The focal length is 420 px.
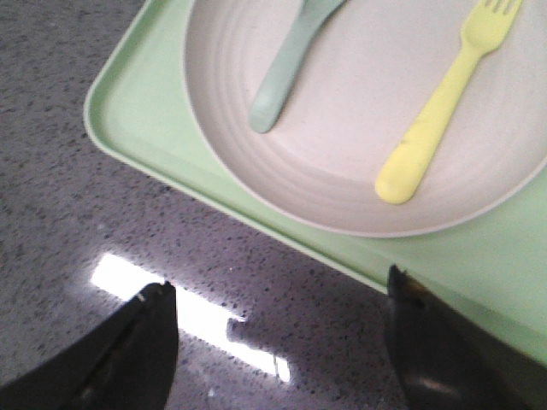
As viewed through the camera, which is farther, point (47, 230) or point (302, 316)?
point (47, 230)

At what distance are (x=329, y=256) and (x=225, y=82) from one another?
4.90 inches

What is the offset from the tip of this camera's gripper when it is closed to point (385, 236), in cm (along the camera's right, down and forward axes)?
(5.6, -1.1, 10.0)

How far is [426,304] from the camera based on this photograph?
0.09m

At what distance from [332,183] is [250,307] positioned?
0.09 metres

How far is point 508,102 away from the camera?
25.7 cm

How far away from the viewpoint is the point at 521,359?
2.91 inches

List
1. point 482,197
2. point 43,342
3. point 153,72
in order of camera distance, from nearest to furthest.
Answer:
1. point 482,197
2. point 43,342
3. point 153,72

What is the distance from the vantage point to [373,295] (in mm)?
241

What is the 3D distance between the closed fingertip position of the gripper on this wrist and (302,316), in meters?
0.13

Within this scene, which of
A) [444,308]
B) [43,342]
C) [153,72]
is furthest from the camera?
[153,72]

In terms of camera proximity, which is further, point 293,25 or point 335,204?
point 293,25

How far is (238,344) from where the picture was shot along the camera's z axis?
0.24 metres

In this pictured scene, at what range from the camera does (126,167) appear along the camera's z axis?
268 mm

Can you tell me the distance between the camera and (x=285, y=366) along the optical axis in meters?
0.24

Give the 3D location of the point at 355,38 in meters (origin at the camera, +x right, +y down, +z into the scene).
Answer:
(0.055, -0.102, 0.274)

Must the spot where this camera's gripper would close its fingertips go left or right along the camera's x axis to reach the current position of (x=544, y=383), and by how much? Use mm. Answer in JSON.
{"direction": "right", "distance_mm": 39}

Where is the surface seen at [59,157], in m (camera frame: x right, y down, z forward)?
(-0.136, -0.024, 0.273)

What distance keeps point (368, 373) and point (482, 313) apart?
0.232 feet

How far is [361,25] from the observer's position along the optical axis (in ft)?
0.91

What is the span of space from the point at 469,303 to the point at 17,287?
0.866 ft

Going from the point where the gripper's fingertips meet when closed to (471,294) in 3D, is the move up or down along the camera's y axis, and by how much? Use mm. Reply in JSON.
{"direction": "down", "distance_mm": 23}

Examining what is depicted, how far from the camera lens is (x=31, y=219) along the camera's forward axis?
26.5 centimetres

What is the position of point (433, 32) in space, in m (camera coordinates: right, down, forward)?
(0.104, -0.104, 0.272)

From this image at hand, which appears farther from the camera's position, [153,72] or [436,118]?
[153,72]

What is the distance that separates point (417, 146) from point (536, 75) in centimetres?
8.7

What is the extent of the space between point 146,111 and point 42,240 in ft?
0.34
